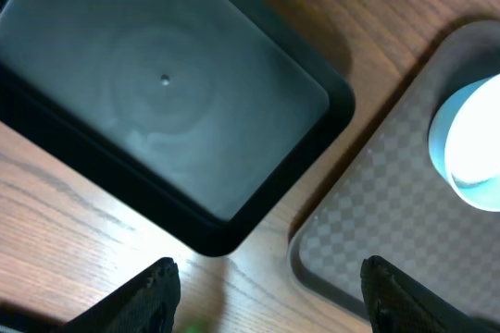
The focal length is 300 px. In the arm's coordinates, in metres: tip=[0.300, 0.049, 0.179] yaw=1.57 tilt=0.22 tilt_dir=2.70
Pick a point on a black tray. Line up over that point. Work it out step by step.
Black tray: at (5, 92)
Going straight down, the gripper lands at: (247, 151)
Offset right in the image ≈ -0.198 m
Offset up in the image ≈ 0.054 m
Image right, in the arm's axes = (cos(yaw), sin(yaw)) = (cos(1.57), sin(1.57)) = (0.001, 1.000)
Image up, in the arm's axes = (-sin(yaw), cos(yaw)) = (-1.000, 0.001)
Move = offset right × image right + offset up × image up = -0.198 × (0.001, 1.000) + 0.054 × (-1.000, 0.001) = (-0.054, -0.198) m
Target = tip + move = (0.300, 0.049) + (-0.054, -0.198) = (0.246, -0.149) m
Distance to move = √((-0.054)² + (-0.198)²) = 0.205 m
Lined up already (within 0.02 m)? 0.205 ≥ 0.02, so no
